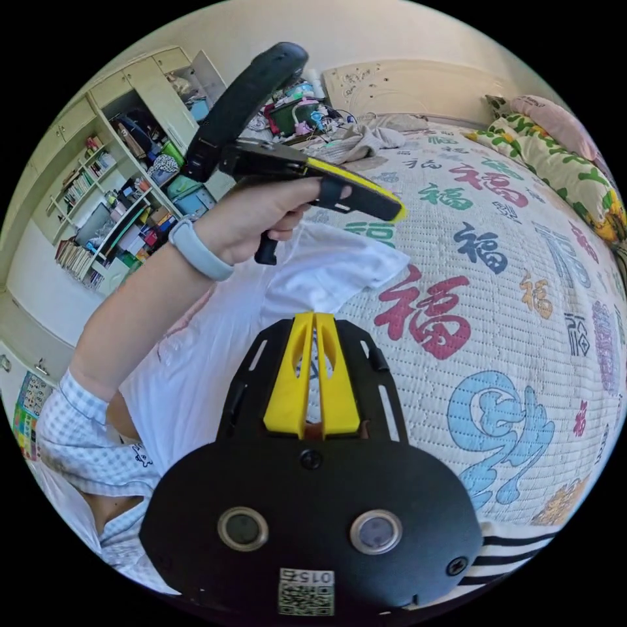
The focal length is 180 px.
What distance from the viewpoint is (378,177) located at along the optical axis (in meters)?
0.348

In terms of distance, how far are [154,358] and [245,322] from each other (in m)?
0.274

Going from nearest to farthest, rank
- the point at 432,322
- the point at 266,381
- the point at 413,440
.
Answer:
1. the point at 266,381
2. the point at 413,440
3. the point at 432,322

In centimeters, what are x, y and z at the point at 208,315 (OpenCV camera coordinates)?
(-18.9, 0.0, 30.5)

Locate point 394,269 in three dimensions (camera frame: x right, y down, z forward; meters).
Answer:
(0.105, -0.059, 0.216)

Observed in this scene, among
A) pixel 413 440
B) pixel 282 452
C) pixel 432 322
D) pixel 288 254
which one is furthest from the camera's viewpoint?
pixel 288 254

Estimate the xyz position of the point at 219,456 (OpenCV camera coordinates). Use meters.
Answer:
(-0.028, 0.043, 0.042)

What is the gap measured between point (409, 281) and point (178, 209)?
235.5 cm

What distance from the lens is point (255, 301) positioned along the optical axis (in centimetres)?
27.5

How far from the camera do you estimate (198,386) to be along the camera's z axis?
241 mm

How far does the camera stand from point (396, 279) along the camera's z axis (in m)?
0.213

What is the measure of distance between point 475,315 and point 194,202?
250.4 centimetres

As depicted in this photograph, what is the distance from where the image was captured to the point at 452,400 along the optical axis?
0.127 meters

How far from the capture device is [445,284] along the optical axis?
0.596 ft

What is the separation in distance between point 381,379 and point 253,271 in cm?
30.1

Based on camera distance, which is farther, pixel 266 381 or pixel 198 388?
pixel 198 388

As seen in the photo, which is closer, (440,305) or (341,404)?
(341,404)

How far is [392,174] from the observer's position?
337 mm

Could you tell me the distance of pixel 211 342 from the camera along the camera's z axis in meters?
0.273

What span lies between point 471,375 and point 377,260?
0.551 ft

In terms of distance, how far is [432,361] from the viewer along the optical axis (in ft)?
0.501

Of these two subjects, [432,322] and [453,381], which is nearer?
[453,381]

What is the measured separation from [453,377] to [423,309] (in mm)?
80
